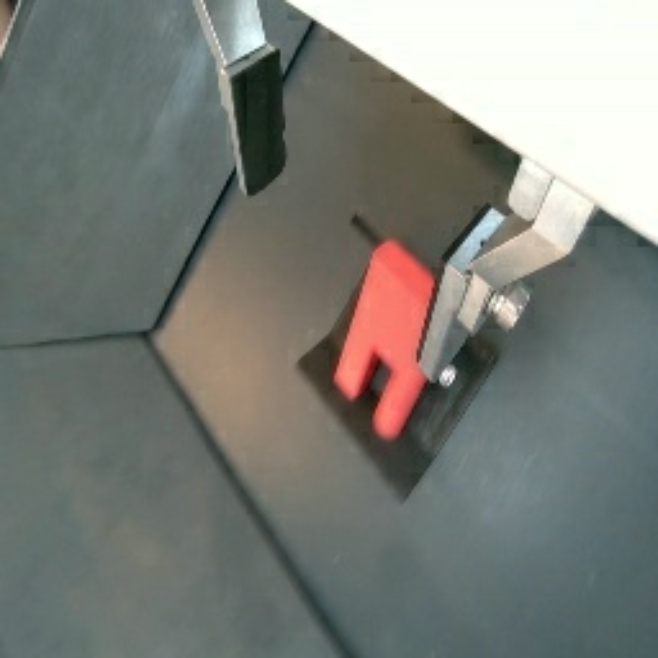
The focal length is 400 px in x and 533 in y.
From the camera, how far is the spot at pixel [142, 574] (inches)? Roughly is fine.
14 in
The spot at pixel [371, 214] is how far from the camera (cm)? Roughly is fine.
36 cm
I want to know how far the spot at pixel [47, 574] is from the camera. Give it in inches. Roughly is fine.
13 in
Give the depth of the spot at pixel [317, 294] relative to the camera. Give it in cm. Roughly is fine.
38 cm
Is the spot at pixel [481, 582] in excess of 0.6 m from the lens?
no
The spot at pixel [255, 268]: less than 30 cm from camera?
no
